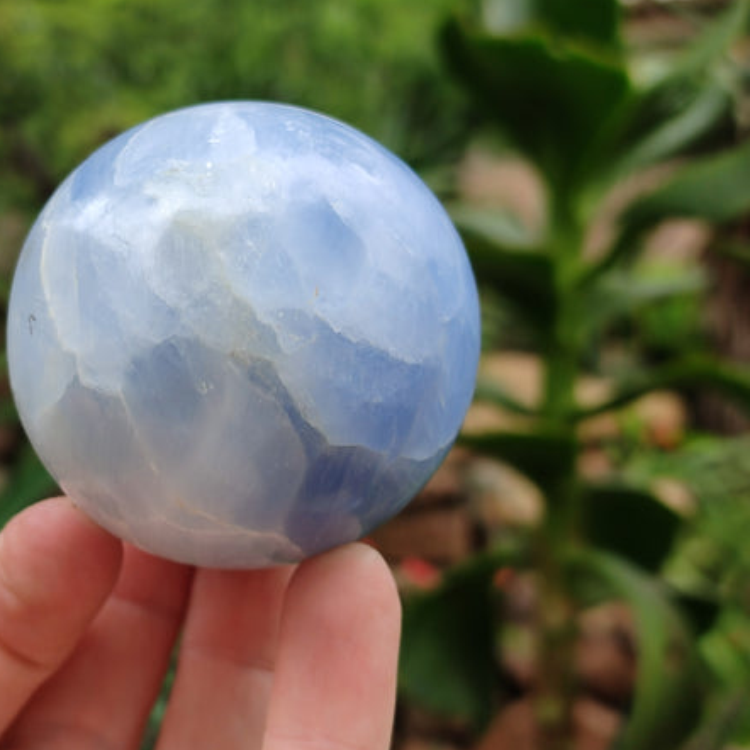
Is the blue calcite sphere at (241, 333)'s width under 3.1 centimeters? No
